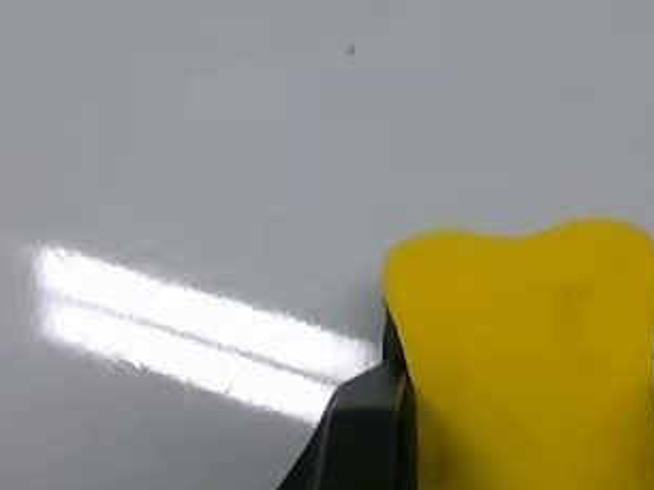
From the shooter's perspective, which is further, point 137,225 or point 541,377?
point 137,225

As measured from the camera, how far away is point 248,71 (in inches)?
5.25

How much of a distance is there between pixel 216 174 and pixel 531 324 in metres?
0.05

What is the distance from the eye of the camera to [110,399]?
117mm

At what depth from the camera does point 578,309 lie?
0.316 feet

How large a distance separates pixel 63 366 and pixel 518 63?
0.08 meters

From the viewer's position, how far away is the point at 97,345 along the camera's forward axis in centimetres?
12.0

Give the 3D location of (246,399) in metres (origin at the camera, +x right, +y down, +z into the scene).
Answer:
(-0.010, 0.021, 0.114)

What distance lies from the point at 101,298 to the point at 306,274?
29mm

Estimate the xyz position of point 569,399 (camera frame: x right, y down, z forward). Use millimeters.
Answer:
(27, 17, 90)

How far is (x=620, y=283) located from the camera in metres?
0.10

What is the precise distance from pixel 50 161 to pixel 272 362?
4.7cm

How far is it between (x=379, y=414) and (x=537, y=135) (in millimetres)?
57

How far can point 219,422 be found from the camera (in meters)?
0.11

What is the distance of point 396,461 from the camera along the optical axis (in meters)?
0.07

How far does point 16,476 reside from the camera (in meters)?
0.11

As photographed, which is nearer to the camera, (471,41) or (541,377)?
(541,377)

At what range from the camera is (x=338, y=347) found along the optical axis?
0.375 feet

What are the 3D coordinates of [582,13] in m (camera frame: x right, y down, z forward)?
(0.039, -0.035, 0.126)
